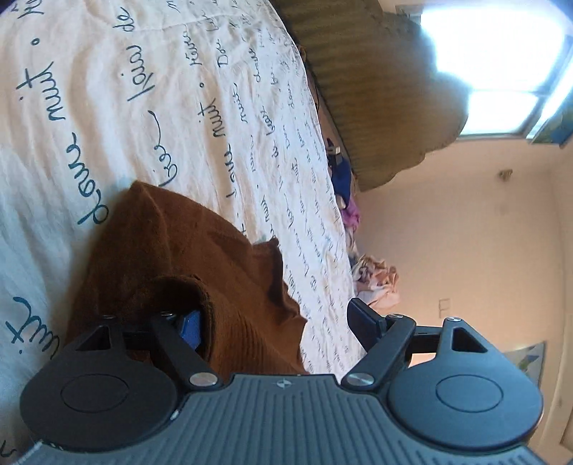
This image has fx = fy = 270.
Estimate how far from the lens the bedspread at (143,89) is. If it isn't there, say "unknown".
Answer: 13.2 centimeters
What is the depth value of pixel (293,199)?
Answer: 41.7 centimeters
